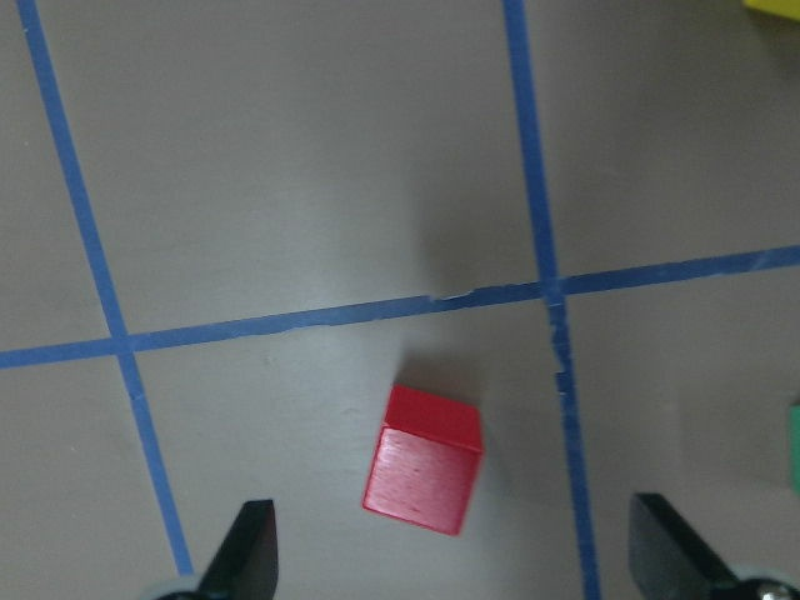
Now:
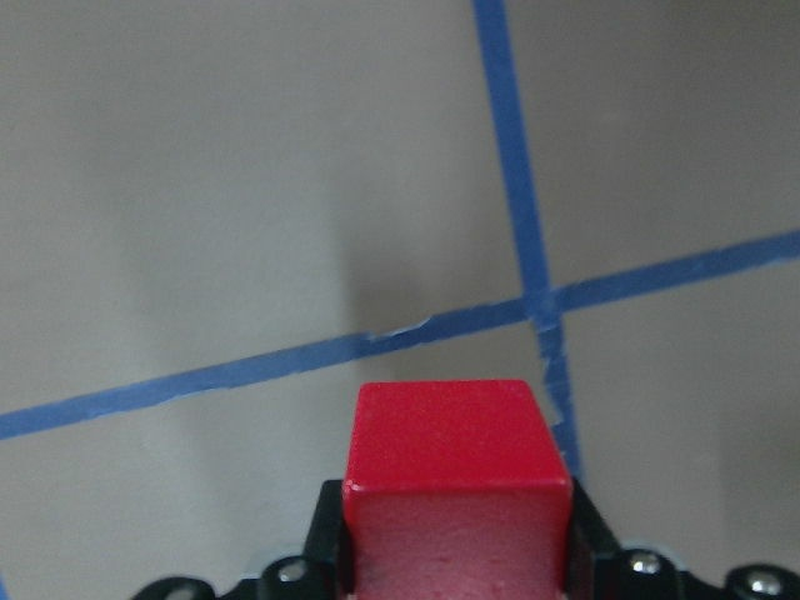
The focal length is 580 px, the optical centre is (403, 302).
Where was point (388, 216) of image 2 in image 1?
[567, 134]
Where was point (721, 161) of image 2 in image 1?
out of view
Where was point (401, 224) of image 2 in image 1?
[579, 141]
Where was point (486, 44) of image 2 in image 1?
out of view
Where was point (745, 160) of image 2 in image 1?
out of view
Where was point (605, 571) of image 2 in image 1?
on the gripper
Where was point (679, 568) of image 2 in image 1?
on the gripper
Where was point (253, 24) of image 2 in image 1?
out of view
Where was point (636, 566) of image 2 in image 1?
on the gripper
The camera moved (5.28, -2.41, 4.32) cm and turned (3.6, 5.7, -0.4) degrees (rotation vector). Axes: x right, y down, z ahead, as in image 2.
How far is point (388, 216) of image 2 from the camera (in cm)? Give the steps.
In image 1: (567, 134)
Lens distortion: small
Without the rotation = (567, 134) rotated by (-3.6, -5.7, 0.4) degrees = (505, 177)
Disparity in x = 505 − 388 = 117 px
Pixels from centre = 505 − 403 = 102 px
Depth = (focal length × move right − pixels from centre × move ahead) ÷ disparity = (580 × 5.28 − 102 × 4.32) ÷ 117 = (3062.4 − 440.64) ÷ 117 = 2621.76 ÷ 117 = 22.4 cm
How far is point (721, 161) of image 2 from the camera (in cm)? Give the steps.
In image 1: out of view, so can't triangulate
Depth by eye ≈ 22.1 cm
